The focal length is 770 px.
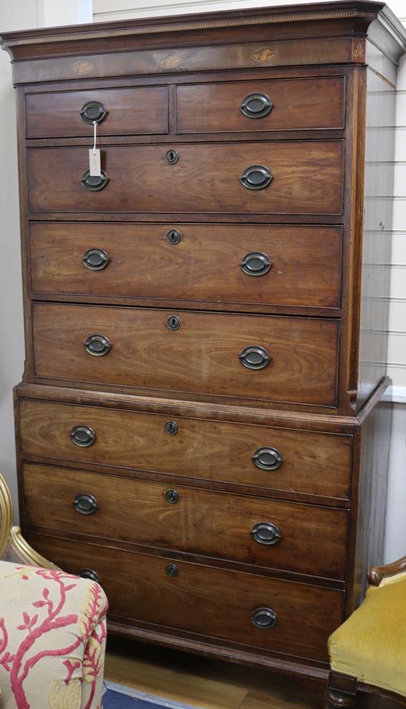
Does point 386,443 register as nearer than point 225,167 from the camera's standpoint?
No

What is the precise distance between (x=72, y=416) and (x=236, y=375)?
0.55 metres

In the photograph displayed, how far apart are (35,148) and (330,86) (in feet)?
2.91

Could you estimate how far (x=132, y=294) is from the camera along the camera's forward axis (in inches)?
87.6

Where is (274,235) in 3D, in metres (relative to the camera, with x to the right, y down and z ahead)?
(0.19, -0.31, 2.03)

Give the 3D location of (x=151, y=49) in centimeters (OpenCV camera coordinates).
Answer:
(-14, -82, 208)

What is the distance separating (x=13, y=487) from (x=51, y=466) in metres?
0.61

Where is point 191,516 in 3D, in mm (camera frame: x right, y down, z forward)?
(-34, 469, 2239)

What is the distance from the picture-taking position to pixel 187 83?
6.76ft

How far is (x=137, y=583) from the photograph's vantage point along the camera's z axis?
7.73 ft

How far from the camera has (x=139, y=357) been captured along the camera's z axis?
2247mm

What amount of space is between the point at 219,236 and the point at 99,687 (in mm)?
1163

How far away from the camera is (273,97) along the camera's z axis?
78.1 inches

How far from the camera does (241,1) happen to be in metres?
2.50

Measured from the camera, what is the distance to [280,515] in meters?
2.13

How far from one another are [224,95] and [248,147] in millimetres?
150

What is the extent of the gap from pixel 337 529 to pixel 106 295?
36.4 inches

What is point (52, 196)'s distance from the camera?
7.49 ft

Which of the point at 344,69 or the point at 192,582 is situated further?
the point at 192,582

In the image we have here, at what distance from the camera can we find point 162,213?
2.15 metres

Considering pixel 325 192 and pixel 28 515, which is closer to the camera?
pixel 325 192
